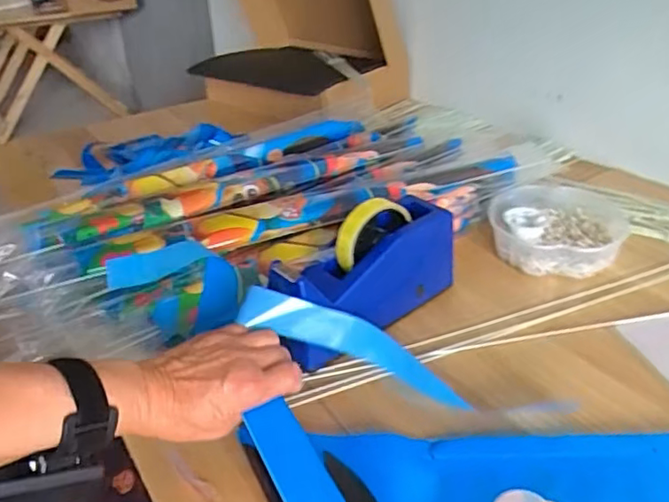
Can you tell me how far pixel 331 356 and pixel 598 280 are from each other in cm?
32.3

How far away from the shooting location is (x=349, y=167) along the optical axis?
772 millimetres

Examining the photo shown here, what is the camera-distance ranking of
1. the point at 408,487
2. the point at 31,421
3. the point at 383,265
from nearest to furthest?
the point at 31,421 → the point at 408,487 → the point at 383,265

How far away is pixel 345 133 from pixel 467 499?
0.641 m

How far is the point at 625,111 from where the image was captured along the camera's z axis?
1814mm

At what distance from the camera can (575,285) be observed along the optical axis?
0.635 metres

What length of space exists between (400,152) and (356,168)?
0.288 feet

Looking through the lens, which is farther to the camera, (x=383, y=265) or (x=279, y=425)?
(x=383, y=265)

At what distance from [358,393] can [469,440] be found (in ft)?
0.345

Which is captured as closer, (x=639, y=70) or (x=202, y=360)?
(x=202, y=360)

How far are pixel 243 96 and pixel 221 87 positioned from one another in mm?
50

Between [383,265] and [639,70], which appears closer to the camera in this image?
[383,265]

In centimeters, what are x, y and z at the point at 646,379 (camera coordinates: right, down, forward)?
(28.3, 11.6, 51.8)

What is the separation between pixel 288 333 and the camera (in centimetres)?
50.2

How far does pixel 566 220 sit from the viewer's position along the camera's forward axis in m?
0.704

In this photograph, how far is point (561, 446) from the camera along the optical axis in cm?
44.9

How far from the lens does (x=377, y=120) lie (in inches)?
44.13

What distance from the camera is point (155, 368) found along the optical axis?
42.1cm

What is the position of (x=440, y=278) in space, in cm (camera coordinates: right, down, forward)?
(11.2, 2.9, 60.6)

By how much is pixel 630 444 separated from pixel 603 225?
0.319m

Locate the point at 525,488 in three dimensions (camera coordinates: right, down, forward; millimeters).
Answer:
(140, 174, 423)

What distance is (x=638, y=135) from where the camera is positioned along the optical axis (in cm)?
184.7

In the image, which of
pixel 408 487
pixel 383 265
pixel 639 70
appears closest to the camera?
pixel 408 487
